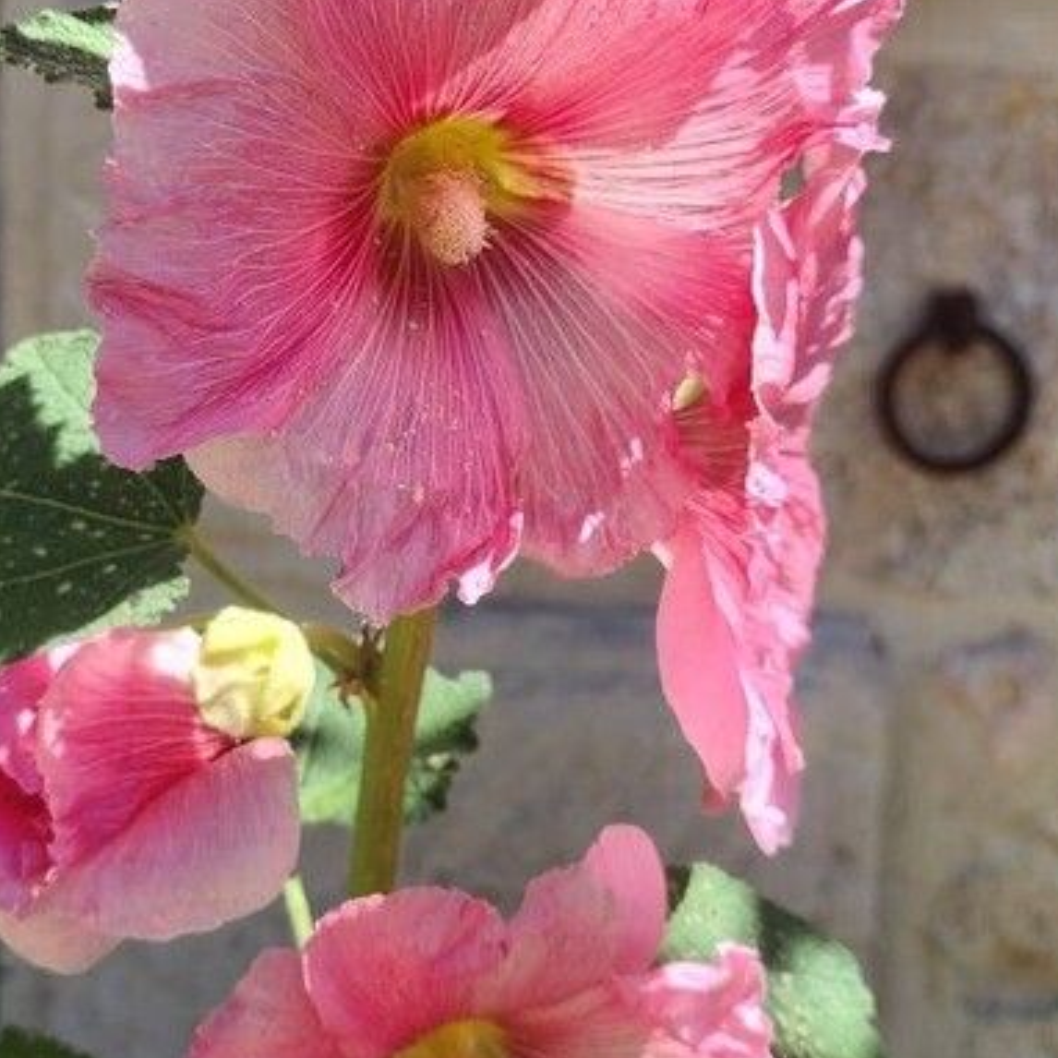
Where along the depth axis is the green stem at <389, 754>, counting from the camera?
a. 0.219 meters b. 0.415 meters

b. 0.415 meters

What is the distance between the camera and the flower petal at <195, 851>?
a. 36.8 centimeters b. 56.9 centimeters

a. 36.8 centimeters

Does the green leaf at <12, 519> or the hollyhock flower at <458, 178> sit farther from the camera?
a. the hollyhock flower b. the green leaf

b. the green leaf

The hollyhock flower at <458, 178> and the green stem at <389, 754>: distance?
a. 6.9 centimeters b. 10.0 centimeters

b. 10.0 centimeters

